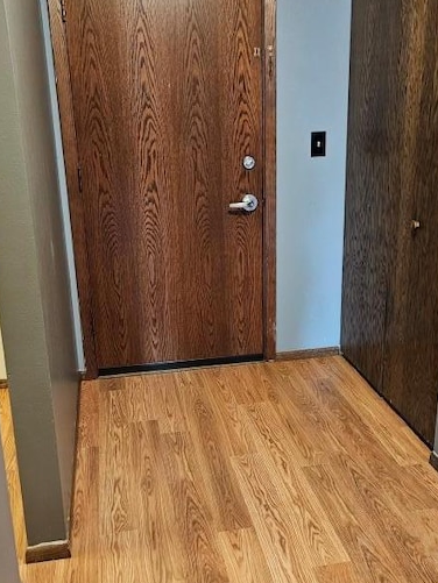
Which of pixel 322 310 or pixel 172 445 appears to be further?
pixel 322 310

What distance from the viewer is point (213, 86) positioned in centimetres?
305

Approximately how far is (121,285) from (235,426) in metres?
0.95

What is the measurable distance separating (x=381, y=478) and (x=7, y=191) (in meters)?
1.64

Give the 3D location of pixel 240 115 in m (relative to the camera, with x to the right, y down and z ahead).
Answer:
(0.11, -0.85, 3.11)

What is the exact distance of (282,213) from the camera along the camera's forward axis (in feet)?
10.7

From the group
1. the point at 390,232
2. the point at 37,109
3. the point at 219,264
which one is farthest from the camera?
the point at 219,264

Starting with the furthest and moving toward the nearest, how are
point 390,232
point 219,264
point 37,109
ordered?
point 219,264
point 390,232
point 37,109

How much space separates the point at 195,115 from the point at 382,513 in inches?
77.5

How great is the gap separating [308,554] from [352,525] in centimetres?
21

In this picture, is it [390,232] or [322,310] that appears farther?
[322,310]

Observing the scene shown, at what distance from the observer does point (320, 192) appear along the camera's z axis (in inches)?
129

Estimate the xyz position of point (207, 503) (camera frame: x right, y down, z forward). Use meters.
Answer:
(-0.04, 0.76, 2.26)

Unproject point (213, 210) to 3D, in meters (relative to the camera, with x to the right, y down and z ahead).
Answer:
(-0.02, -0.40, 3.20)

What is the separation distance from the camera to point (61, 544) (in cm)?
202

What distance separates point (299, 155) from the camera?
3207 millimetres

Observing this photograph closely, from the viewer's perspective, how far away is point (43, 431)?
1.92 metres

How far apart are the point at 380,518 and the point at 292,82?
205cm

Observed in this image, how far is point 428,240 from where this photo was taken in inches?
95.6

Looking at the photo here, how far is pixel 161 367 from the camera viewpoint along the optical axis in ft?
11.1

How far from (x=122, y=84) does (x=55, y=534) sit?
1.97 m

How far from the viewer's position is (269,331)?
341 centimetres
